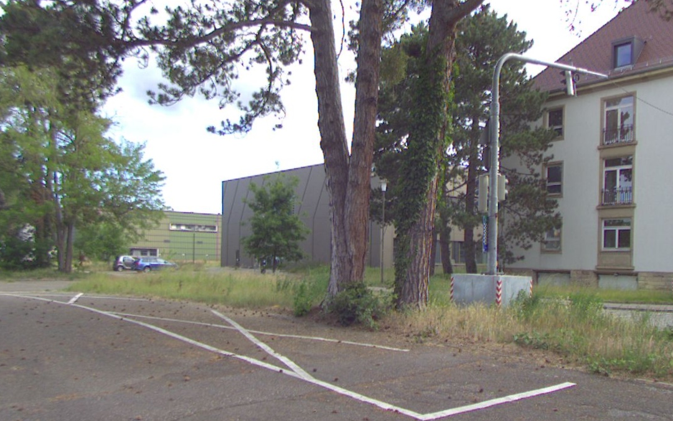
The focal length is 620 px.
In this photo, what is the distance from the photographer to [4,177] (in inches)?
1378

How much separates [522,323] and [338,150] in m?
4.85

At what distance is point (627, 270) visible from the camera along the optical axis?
3592 centimetres

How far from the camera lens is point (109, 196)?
36.4m

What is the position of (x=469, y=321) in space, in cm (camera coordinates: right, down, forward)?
(244, 196, 1121)

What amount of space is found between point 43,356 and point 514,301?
8946 millimetres

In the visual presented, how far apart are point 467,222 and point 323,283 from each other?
20.5m

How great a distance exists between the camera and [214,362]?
25.3 ft

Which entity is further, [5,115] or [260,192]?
[260,192]

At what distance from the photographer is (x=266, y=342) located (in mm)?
9296

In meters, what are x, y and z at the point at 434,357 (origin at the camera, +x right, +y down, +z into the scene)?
(1.37, 1.95, 8.43)

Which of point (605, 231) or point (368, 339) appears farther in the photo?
point (605, 231)

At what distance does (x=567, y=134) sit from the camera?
3940 centimetres

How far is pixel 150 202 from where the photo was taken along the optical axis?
38.6 metres

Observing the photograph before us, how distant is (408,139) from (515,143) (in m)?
23.0

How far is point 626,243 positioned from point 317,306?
32.7 m

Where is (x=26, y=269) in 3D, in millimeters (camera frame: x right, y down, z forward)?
(-18688, 3428, 37079)

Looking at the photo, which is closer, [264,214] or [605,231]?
[605,231]

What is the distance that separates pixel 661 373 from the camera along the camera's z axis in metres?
7.34

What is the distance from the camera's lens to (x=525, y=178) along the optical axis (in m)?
38.8

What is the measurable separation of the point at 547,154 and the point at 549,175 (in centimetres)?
494

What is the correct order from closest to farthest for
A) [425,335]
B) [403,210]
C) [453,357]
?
[453,357]
[425,335]
[403,210]

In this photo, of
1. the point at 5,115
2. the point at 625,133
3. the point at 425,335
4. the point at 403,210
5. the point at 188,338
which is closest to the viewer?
the point at 188,338
